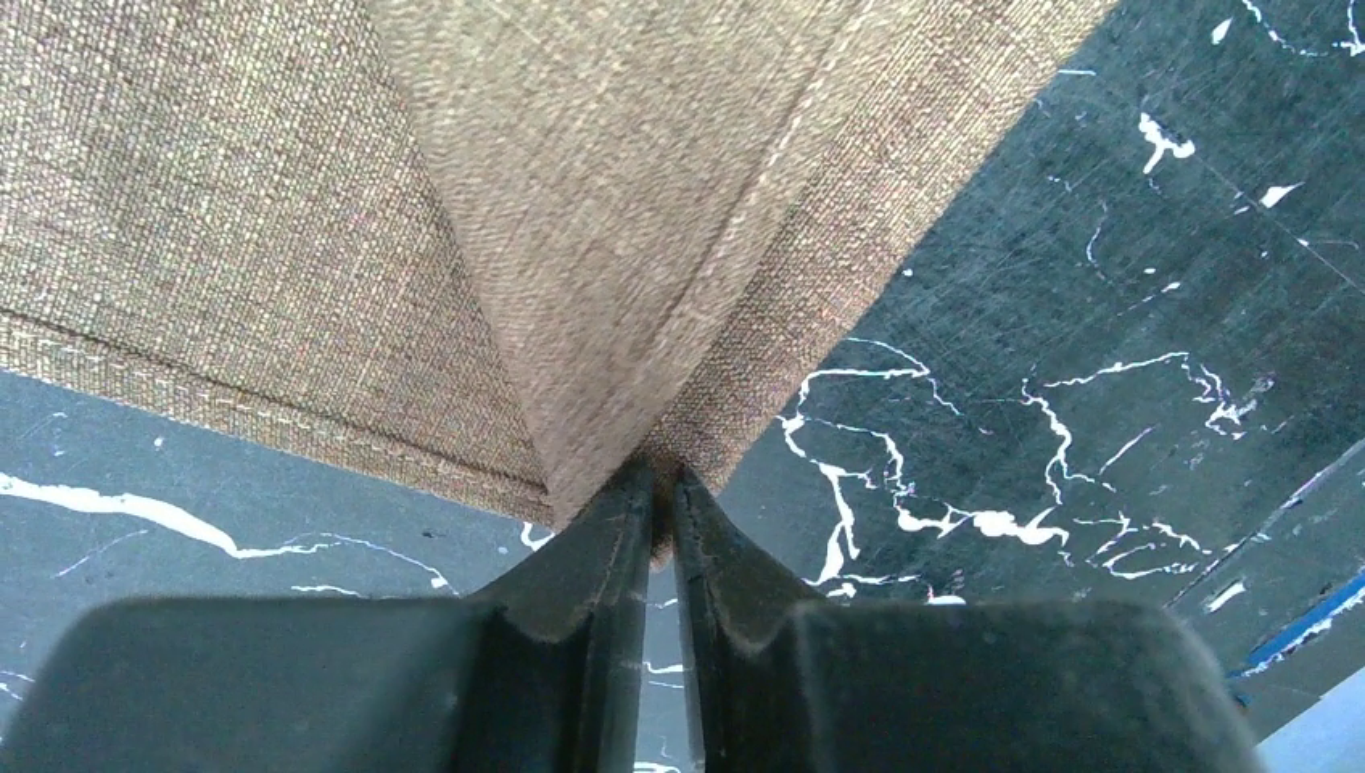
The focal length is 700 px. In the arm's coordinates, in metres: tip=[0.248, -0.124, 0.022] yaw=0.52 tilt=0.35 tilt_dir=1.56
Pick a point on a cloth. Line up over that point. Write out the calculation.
Cloth: at (467, 245)
Spot straight below the gripper: (654, 459)
Gap right in the image ≈ -0.032 m
Gap up in the image ≈ 0.052 m
Image right, in the arm's axes = (cos(yaw), sin(yaw)) = (cos(0.52), sin(0.52)) = (0.868, 0.497)
Image up, in the arm's axes = (-sin(yaw), cos(yaw)) = (-0.497, 0.868)
Move = gap right * image right + gap up * image up = -0.032 * (0.868, 0.497) + 0.052 * (-0.497, 0.868) = (-0.054, 0.029) m
Goal = tip + move = (0.248, -0.124) + (-0.054, 0.029) = (0.194, -0.095) m
Distance to move = sqrt((-0.054)^2 + 0.029^2) = 0.061 m
Lined up before the move (within 0.02 m)? 0.061 >= 0.02, so no
